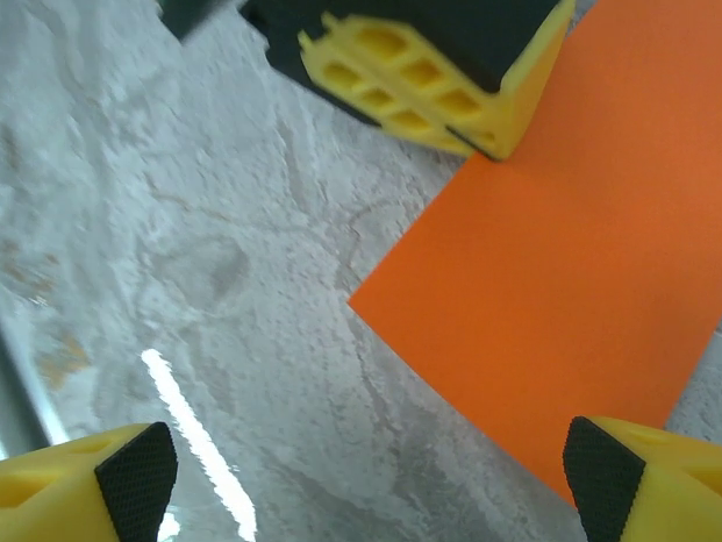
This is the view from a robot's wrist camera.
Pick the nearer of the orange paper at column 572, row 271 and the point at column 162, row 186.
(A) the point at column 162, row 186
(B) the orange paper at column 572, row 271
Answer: (B) the orange paper at column 572, row 271
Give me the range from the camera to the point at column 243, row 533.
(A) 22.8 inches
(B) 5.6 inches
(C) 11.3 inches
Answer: (B) 5.6 inches
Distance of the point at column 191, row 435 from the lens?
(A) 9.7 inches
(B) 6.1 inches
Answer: (B) 6.1 inches
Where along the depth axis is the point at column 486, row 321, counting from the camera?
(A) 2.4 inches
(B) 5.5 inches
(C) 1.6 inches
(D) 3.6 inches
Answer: (B) 5.5 inches
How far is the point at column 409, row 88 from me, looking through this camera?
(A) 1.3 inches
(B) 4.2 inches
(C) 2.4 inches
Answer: (B) 4.2 inches
